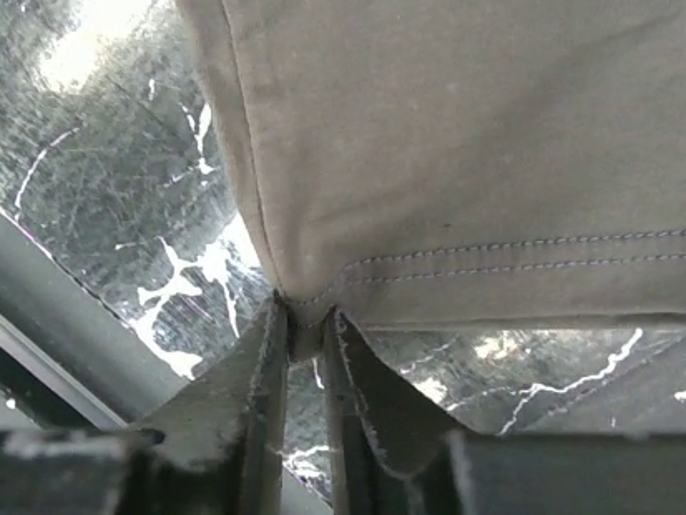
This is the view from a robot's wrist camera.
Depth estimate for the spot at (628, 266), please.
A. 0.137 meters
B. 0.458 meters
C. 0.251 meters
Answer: A
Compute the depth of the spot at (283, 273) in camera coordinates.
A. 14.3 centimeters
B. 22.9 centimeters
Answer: A
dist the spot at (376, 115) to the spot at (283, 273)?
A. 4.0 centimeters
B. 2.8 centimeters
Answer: A
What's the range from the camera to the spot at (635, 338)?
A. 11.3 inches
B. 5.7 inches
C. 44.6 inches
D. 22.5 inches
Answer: B
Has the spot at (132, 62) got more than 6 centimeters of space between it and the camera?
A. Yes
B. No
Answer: A
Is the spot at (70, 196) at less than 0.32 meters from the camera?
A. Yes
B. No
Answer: A
